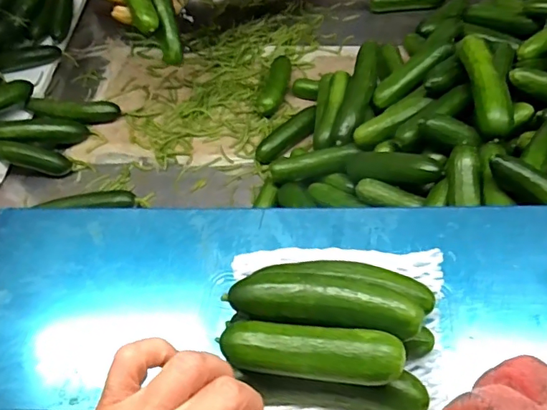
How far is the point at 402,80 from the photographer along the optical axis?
617 mm

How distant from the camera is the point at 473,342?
0.339 metres

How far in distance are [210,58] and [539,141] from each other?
1.661ft

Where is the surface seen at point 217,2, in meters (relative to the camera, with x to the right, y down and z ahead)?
(-0.100, -0.362, 0.878)

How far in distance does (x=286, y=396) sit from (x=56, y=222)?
26.4 centimetres

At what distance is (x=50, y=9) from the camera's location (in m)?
0.773

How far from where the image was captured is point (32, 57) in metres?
0.782

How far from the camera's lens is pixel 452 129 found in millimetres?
516

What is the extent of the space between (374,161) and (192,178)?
250 millimetres

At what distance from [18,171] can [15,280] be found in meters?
0.363

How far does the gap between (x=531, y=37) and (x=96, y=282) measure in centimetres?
63.2

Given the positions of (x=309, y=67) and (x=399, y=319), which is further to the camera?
(x=309, y=67)

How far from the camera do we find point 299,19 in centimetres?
82.5

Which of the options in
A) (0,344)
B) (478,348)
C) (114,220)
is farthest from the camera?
(114,220)

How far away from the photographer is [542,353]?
0.330 meters

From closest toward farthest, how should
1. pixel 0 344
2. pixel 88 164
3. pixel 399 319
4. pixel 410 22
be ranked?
pixel 399 319, pixel 0 344, pixel 88 164, pixel 410 22

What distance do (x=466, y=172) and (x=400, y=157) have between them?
0.240 feet

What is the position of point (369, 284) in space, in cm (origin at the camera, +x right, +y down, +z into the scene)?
(5.7, 4.7, 29.2)

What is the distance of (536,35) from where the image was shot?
0.664 m

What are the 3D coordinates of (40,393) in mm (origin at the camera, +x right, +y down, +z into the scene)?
(-168, 136, 355)

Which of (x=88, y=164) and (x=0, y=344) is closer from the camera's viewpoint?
(x=0, y=344)

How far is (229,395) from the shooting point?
0.240 m

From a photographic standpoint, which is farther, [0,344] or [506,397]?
[0,344]
